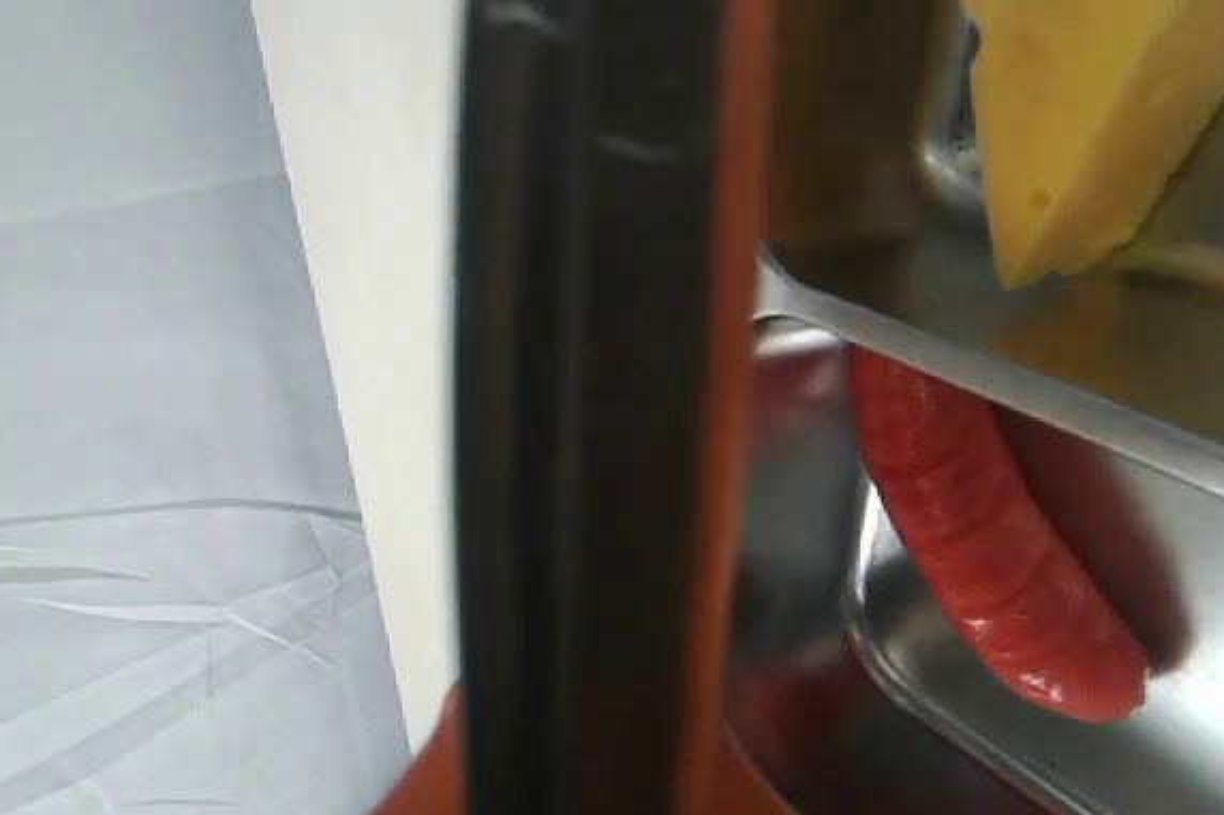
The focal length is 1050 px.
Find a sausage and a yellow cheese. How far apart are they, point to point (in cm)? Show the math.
Sausage: at (1008, 587), depth ~ 20.7 cm
Yellow cheese: at (1094, 90), depth ~ 16.0 cm
Offset across the image ~ 8.0 cm
Depth offset = 20.7 - 16.0 = 4.7 cm
Straight-line distance = sqrt(offset across the image**2 + depth offset**2) = sqrt(8.0**2 + 4.7**2) = 9.3 cm
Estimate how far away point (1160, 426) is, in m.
0.148
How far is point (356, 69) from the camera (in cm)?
44.8
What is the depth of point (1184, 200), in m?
0.180
